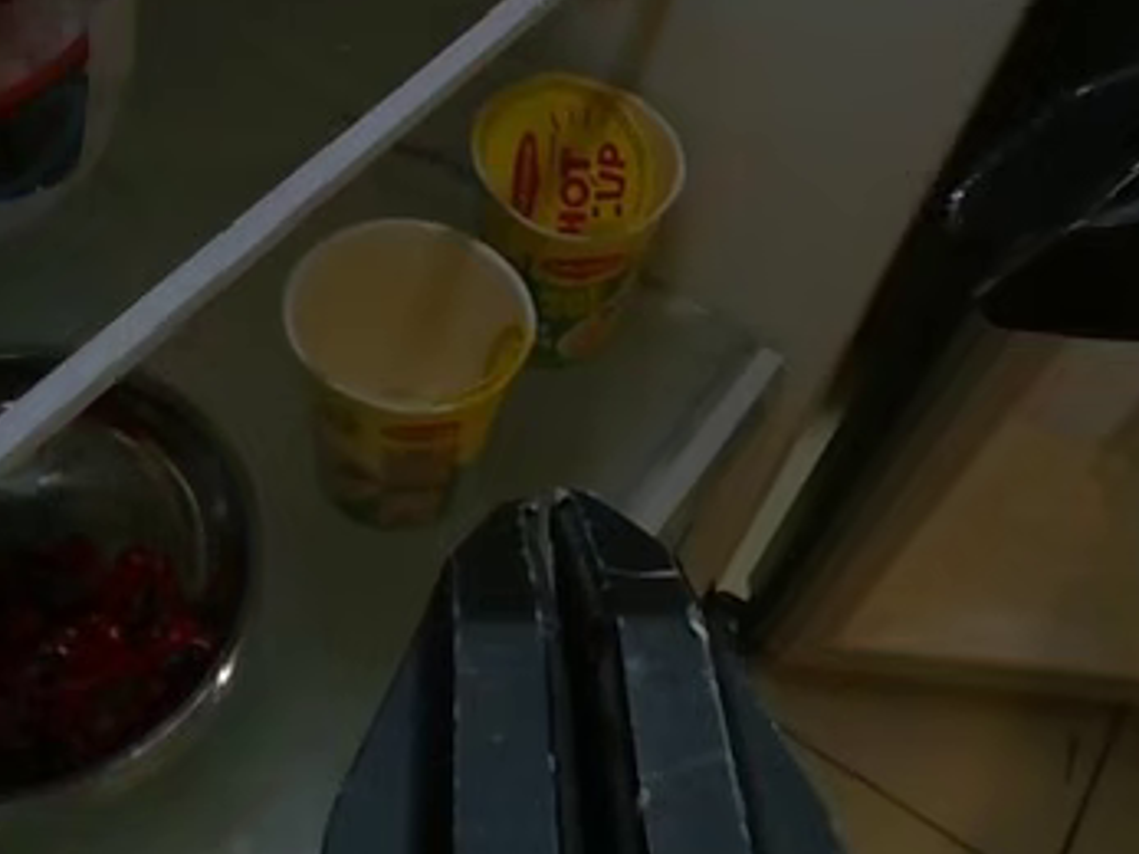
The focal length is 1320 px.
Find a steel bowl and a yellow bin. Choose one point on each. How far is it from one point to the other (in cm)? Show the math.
Steel bowl: pixel (139, 471), depth ≈ 56.7 cm
Yellow bin: pixel (576, 159), depth ≈ 60.1 cm
Offset across the image ≈ 23.8 cm
Depth offset = 60.1 − 56.7 = 3.4 cm
Straight-line distance = √(offset across the image² + depth offset²) = √(23.8² + 3.4²) = 24.0 cm
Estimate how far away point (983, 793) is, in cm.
91.5
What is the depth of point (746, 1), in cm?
53.0
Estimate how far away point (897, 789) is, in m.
0.909
